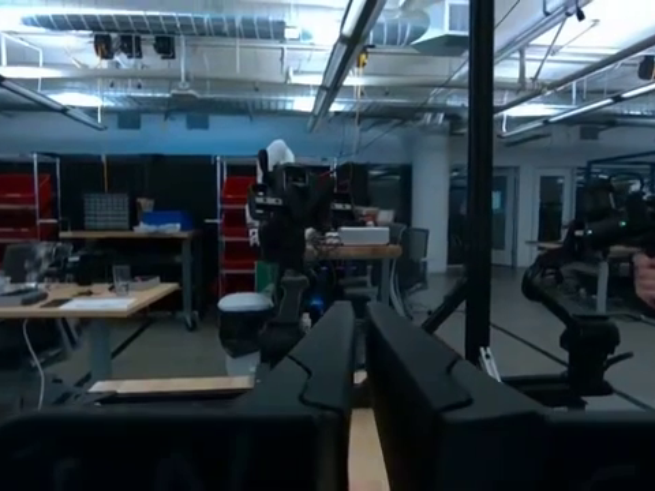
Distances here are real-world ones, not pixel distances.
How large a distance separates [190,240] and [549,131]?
13.666 ft

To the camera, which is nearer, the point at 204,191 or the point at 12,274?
the point at 12,274

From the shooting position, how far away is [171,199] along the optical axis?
409.6cm

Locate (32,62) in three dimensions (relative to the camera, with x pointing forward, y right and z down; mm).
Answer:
(4003, -2697, -1674)

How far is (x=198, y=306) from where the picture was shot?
4077 mm

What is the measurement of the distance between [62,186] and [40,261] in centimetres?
173.1

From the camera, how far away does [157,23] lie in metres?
3.415

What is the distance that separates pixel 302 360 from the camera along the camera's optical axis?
74mm

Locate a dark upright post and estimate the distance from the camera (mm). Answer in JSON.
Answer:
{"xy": [479, 177], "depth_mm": 824}

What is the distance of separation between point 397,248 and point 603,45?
127.95 inches

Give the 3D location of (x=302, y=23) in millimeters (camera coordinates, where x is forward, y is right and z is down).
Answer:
(3560, -204, -1783)

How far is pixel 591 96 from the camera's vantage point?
482.9 centimetres

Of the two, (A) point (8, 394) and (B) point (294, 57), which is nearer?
(A) point (8, 394)

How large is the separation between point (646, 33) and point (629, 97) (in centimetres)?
98.3

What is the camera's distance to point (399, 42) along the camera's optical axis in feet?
12.061

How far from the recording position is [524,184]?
200.19 inches

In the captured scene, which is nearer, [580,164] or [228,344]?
[228,344]

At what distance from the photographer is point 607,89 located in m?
4.669
